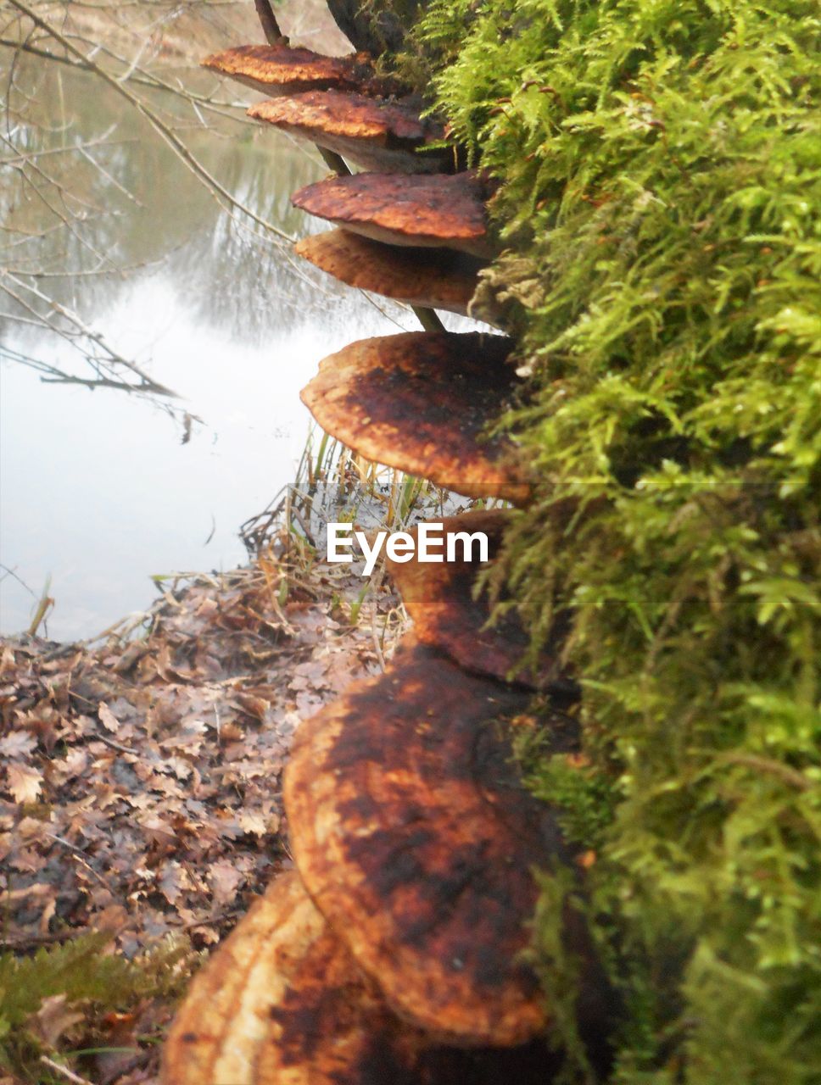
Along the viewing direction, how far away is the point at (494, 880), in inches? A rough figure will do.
12 inches
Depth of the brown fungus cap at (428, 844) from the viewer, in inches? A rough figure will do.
12 inches
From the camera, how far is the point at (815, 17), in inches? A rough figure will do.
15 inches
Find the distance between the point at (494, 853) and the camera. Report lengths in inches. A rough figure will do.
12 inches
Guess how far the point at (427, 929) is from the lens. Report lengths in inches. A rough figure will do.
12 inches
